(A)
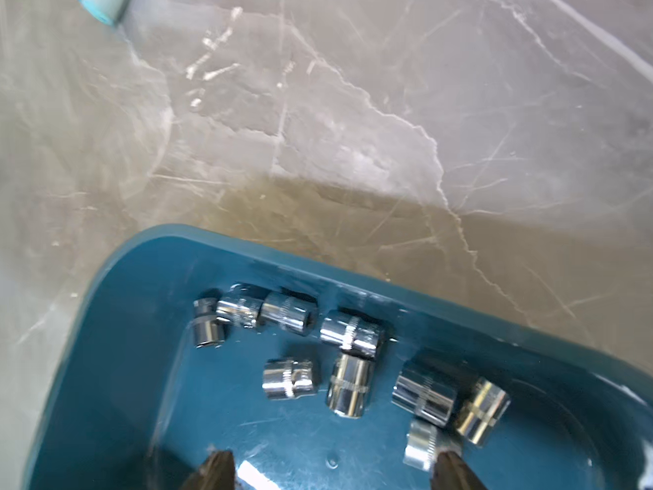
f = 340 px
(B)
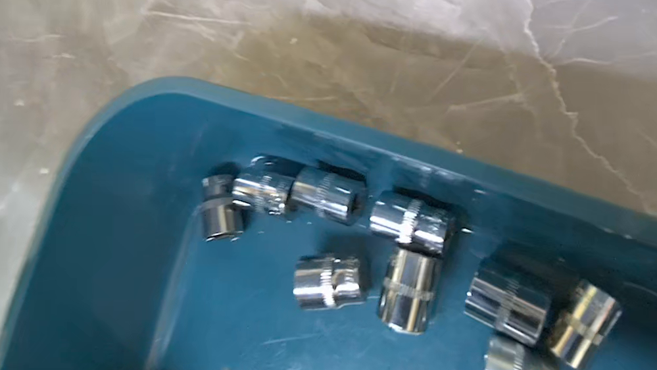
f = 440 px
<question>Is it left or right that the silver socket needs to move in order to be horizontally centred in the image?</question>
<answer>left</answer>
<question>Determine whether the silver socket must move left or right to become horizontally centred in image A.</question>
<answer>left</answer>
